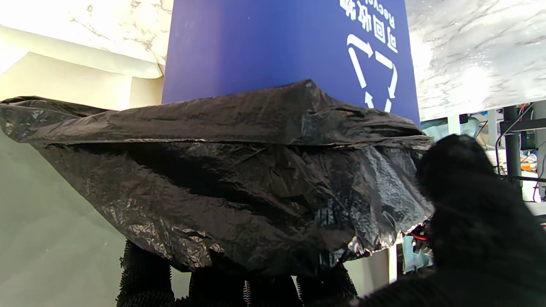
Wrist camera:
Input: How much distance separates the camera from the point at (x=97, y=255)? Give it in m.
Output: around 0.482 metres
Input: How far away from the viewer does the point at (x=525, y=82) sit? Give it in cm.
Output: around 52.0 centimetres
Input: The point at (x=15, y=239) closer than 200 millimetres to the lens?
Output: no
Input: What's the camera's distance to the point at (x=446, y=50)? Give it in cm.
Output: around 39.2 centimetres
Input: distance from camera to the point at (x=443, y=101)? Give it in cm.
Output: around 65.4 centimetres
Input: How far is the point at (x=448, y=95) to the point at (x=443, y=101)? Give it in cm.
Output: around 6.1 centimetres
